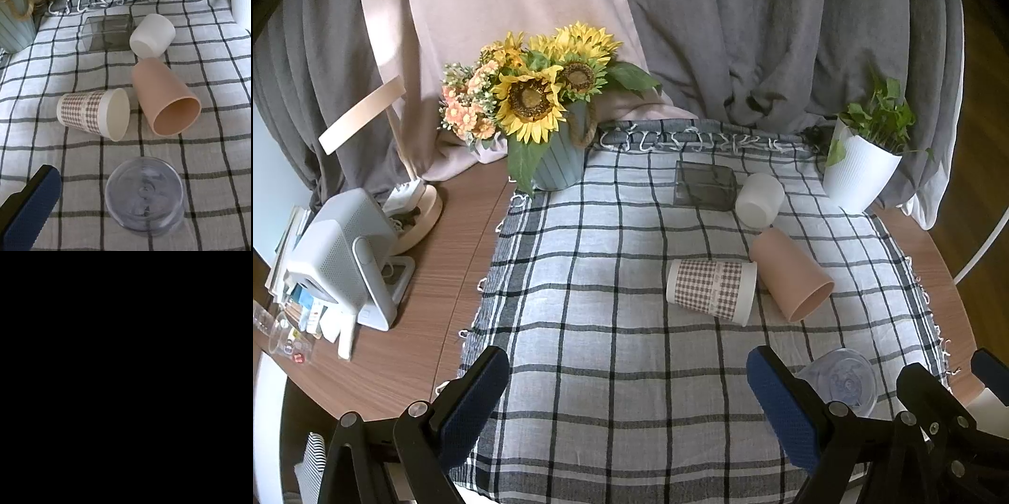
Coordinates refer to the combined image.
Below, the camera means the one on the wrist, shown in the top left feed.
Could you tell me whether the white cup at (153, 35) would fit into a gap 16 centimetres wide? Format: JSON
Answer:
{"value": true}
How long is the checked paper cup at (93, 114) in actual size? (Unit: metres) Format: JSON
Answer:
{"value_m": 0.109}
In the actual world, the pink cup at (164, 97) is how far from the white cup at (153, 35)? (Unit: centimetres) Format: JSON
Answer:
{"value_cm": 14.8}
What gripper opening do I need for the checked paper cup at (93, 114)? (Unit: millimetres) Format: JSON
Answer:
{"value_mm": 60}
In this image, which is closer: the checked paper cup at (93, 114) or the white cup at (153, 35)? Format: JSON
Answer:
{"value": "checked paper cup"}
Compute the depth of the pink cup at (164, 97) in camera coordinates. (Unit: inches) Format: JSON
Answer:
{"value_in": 12.0}
